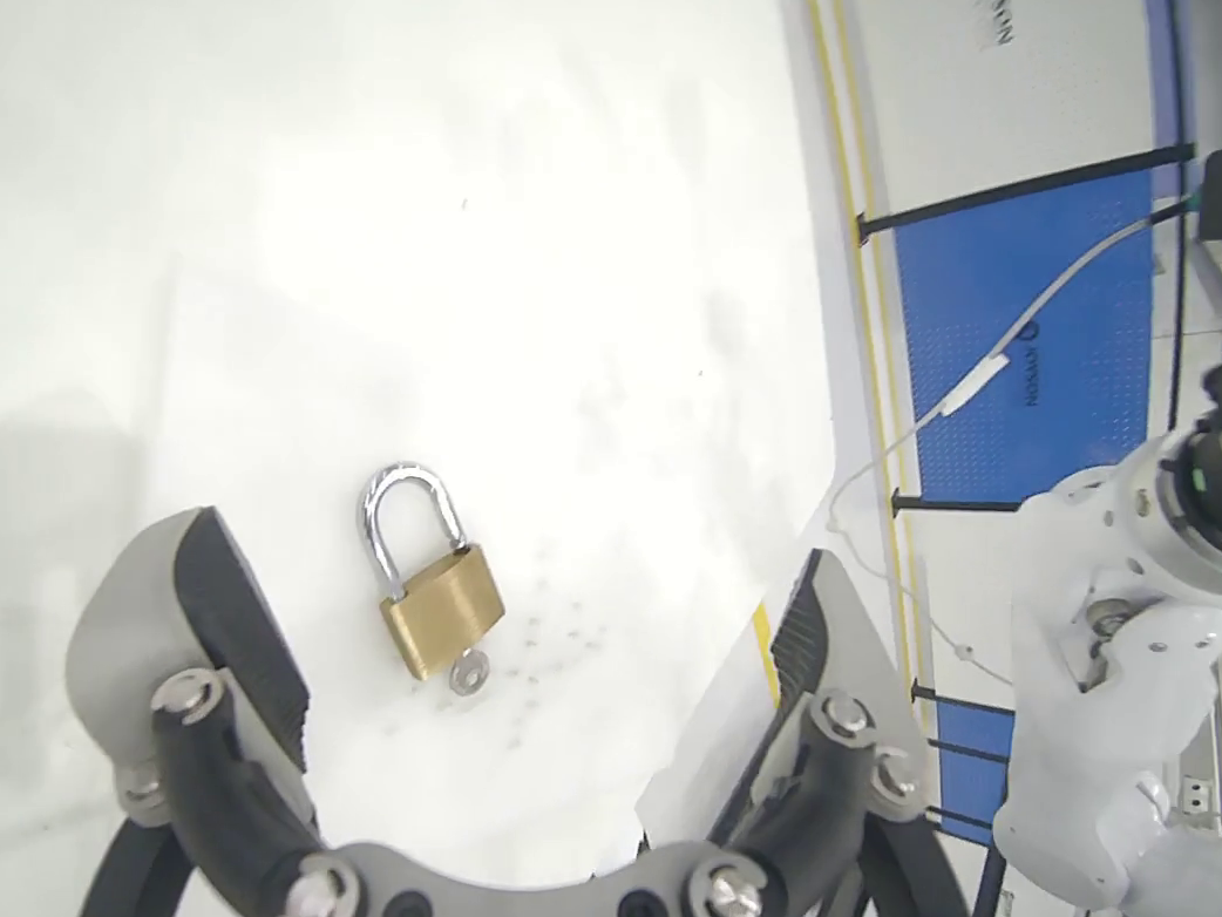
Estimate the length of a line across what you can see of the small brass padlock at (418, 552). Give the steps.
Actual size ~ 7.6 cm
Edge pixels: (382, 470), (464, 654)
Size in the image = sqrt((464 - 382)**2 + (654 - 470)**2) = 201 px
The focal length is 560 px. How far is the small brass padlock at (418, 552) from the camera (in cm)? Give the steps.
Distance = focal length * actual size / size in the image = 560 * 7.6 / 201 = 21.2 cm
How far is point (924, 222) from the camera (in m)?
2.170
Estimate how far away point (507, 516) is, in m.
0.245
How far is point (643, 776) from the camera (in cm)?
34.9
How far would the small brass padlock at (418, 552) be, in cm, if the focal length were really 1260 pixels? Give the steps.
Distance = focal length * actual size / size in the image = 1260 * 7.6 / 201 = 47.6 cm
